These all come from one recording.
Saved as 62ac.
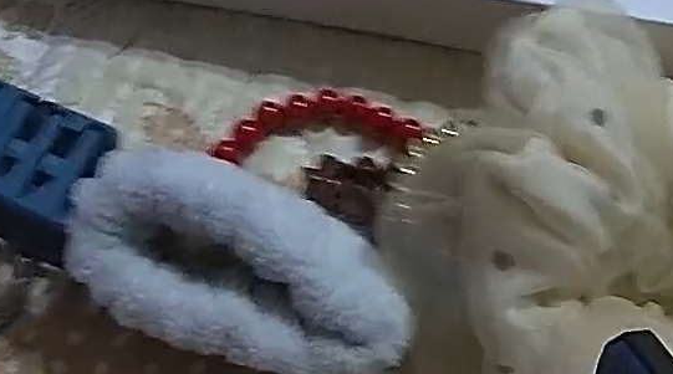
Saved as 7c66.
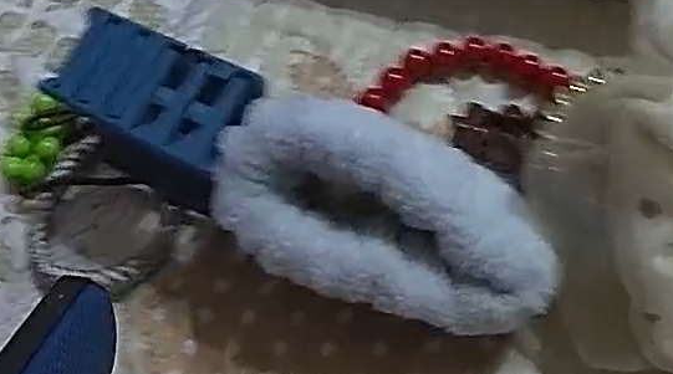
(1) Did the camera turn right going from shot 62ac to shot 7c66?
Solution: no
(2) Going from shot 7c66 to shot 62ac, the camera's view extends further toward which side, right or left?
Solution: right
